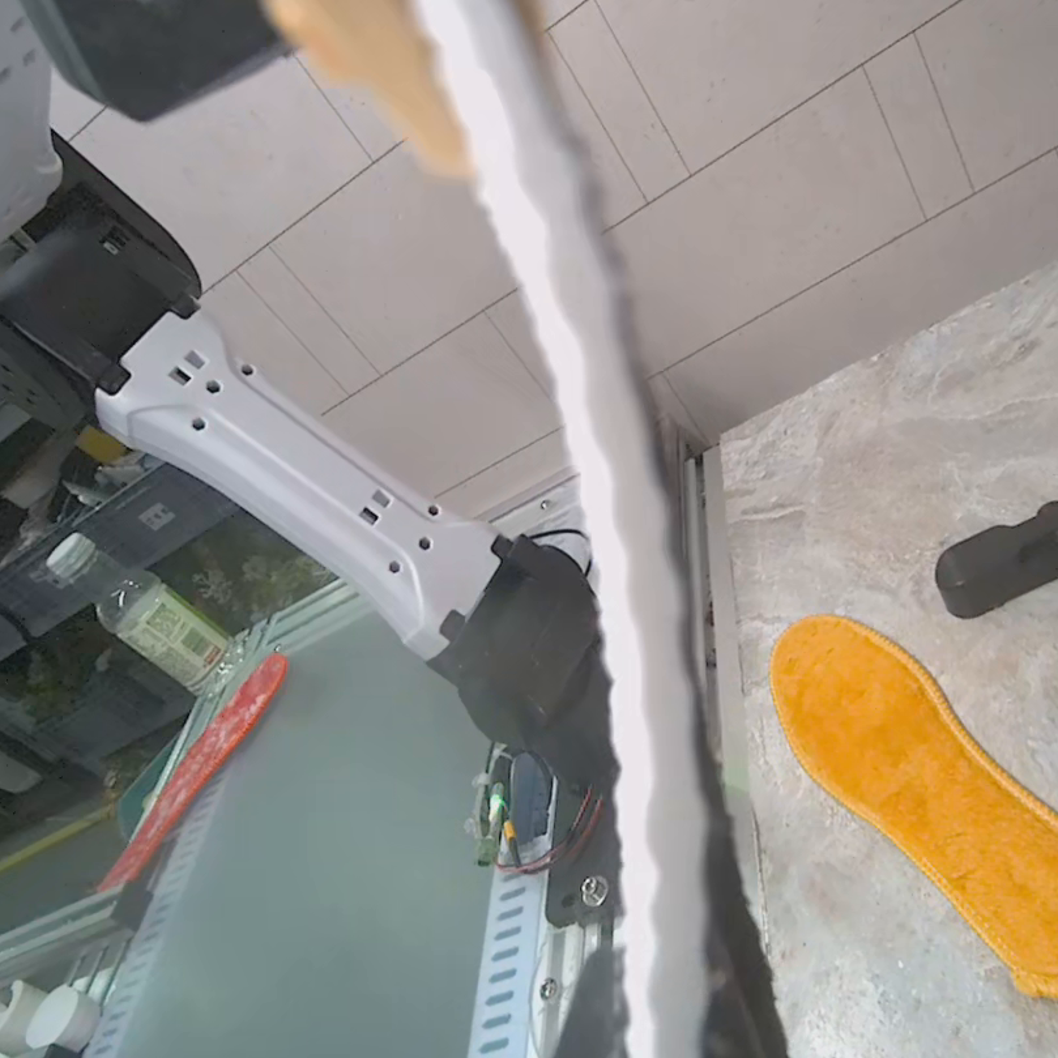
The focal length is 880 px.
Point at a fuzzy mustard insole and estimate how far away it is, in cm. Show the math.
Location: (1037, 887)
Endpoints: (905, 853), (996, 763)
Apparent size = sqrt((996 - 905)^2 + (853 - 763)^2) = 128 px
Physical size: about 5.8 cm
Distance = focal length * physical size / apparent size = 880 * 5.8 / 128 = 39.9 cm
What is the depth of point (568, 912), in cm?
48.8
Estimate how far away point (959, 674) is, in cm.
46.3
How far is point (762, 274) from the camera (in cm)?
72.1
